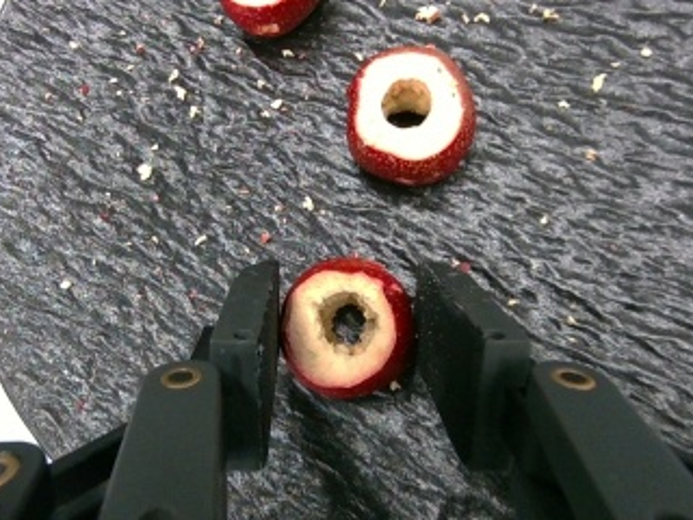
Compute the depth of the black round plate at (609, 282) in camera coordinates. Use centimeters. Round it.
11

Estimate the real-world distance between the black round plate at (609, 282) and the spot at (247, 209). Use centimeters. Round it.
9

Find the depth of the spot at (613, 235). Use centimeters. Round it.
11

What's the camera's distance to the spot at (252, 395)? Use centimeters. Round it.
7

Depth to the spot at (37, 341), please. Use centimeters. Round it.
12

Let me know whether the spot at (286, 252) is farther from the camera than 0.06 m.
Yes.

